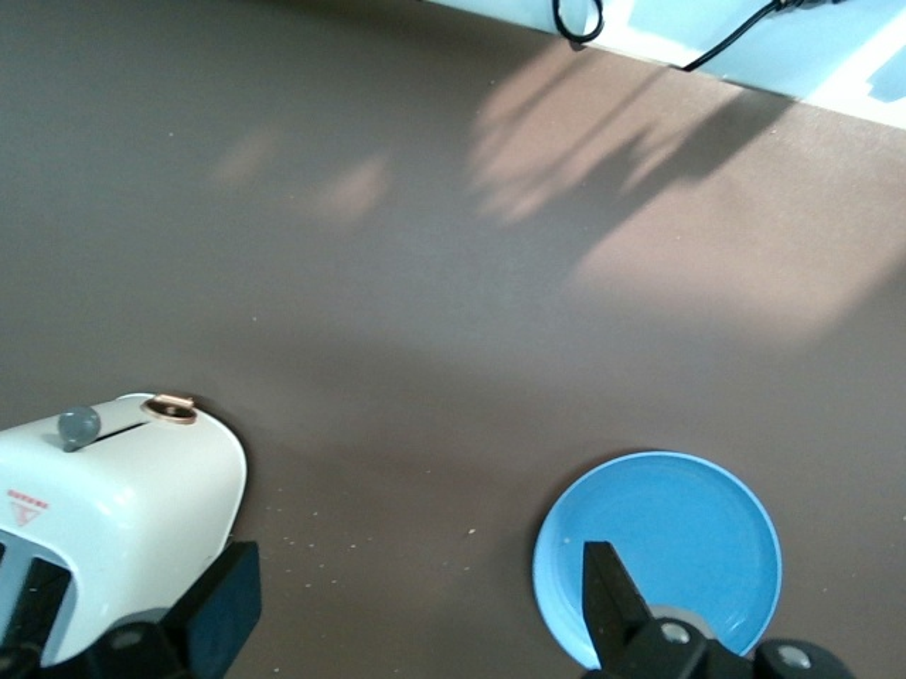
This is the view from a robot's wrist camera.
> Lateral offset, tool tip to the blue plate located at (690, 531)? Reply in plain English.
Looks like 20cm right.
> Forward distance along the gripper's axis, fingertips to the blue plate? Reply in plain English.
28cm.
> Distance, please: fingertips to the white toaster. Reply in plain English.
Something like 24cm.
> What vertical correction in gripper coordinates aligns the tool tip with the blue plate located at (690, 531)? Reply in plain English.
Go 12cm down.
